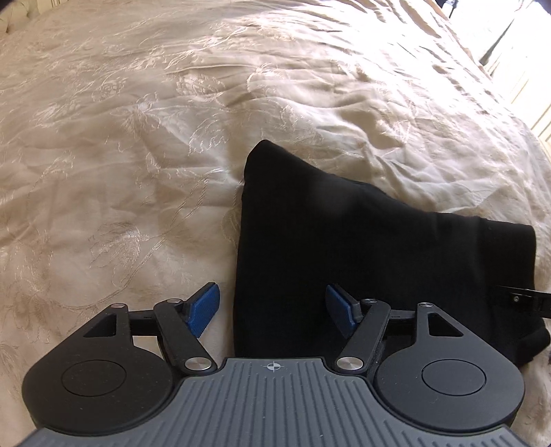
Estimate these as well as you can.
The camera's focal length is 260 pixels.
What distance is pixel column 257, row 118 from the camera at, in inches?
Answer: In camera coordinates, pixel column 257, row 118 has a depth of 9.0in.
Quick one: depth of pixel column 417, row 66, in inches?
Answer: The z-distance from the camera to pixel column 417, row 66 is 14.2in.
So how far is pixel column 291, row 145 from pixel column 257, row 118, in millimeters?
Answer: The distance from pixel column 291, row 145 to pixel column 257, row 118 is 45mm.
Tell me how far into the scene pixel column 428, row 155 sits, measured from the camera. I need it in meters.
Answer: In this image, the depth of pixel column 428, row 155 is roughly 0.243m.
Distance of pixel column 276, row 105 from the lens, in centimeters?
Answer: The z-distance from the camera to pixel column 276, row 105 is 23.8cm.
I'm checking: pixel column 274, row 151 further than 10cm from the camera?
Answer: yes
